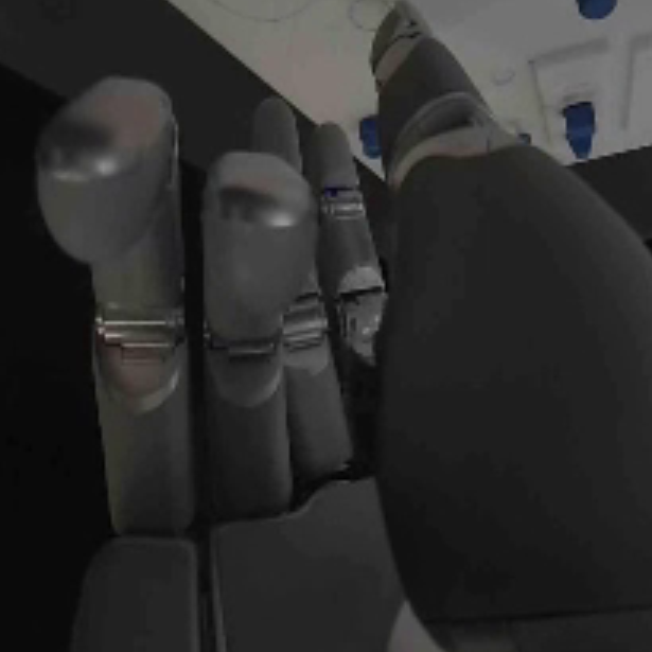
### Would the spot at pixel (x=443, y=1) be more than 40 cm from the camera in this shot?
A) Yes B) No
B

